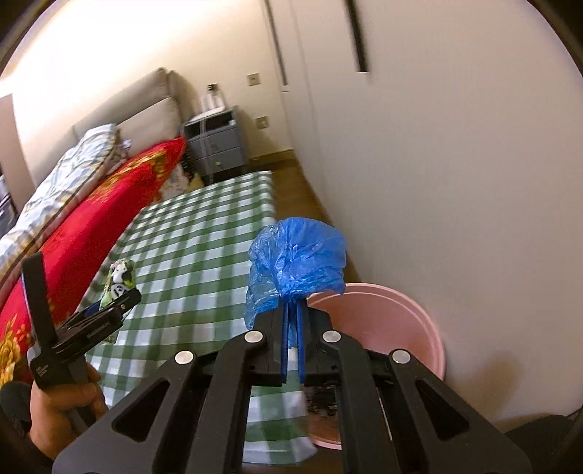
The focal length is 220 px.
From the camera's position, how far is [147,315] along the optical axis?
314 mm

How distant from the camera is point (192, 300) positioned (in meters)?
0.33

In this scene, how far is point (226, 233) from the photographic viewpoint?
0.46 meters

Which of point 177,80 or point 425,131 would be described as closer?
point 425,131

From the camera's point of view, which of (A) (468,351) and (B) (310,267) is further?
(A) (468,351)

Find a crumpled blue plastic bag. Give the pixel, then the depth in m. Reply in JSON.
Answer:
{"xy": [297, 259], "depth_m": 0.113}

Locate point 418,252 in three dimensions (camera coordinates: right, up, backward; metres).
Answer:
(0.184, -0.019, -0.287)

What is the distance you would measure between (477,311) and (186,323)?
382mm

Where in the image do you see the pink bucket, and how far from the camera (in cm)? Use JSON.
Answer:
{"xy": [397, 317], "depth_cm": 31.7}

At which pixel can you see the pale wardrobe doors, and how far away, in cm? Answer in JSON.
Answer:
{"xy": [437, 164], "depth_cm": 19.8}

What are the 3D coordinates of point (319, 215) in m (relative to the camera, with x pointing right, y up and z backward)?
(0.128, 0.107, -1.016)

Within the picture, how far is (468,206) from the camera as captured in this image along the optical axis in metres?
0.17

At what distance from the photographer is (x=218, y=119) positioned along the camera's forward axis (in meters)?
1.19

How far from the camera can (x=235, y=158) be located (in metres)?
1.27

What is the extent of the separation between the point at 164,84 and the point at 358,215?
1432 mm

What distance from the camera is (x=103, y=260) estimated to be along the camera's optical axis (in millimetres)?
444

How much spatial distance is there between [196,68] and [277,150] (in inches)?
36.10

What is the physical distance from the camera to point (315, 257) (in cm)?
11.3

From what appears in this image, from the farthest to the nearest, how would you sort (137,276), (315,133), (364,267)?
(315,133), (364,267), (137,276)

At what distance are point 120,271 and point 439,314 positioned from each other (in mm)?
416
